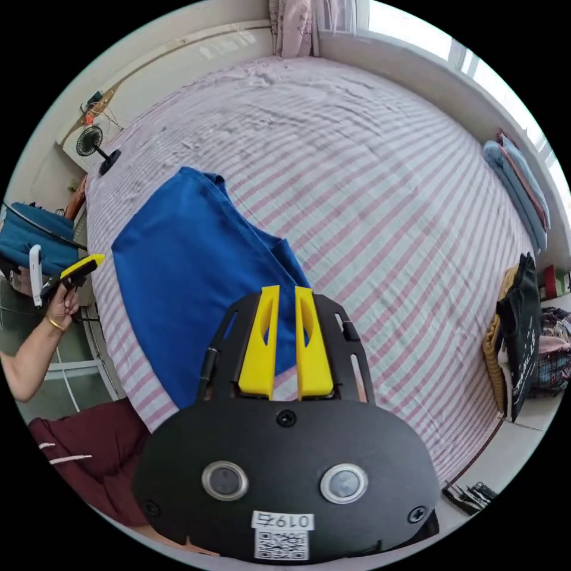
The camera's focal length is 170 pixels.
Of the pair the spot at (285,396) and the spot at (379,180), the one farther out is the spot at (379,180).
From where the picture was taken, the spot at (420,195) is about 0.291 m away.
In camera coordinates, the spot at (144,275) has a depth of 0.302 m.
A straight line from the spot at (420,389) to the spot at (401,179) would be 0.474 m long.
